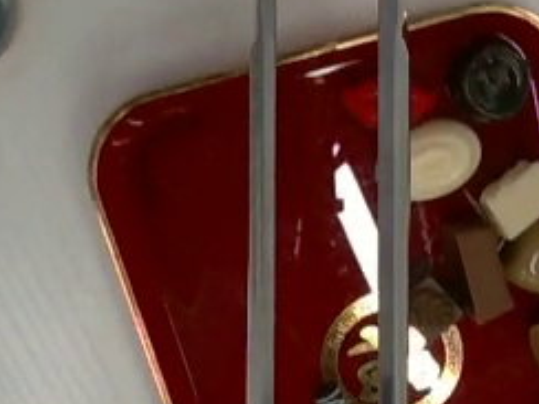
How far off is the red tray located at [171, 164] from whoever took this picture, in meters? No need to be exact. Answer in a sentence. The depth of the red tray located at [171, 164] is 0.31 meters.
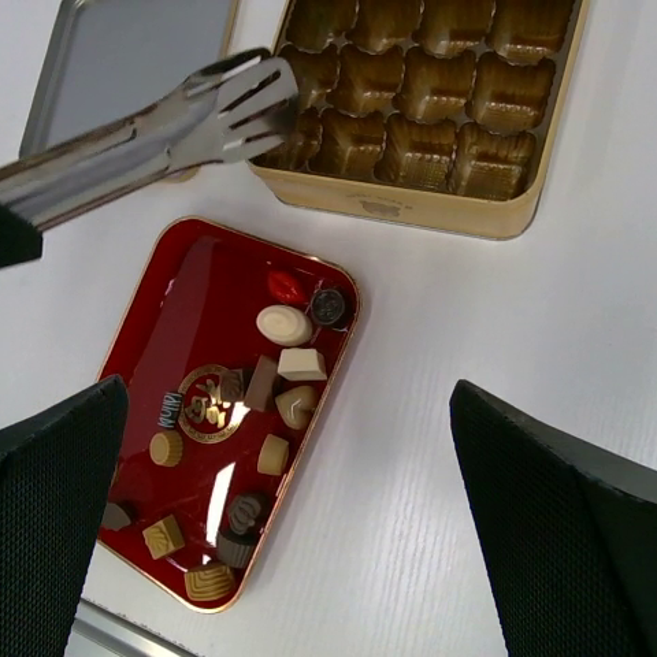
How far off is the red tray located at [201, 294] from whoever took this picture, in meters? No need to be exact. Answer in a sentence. The depth of the red tray located at [201, 294] is 0.40 meters.
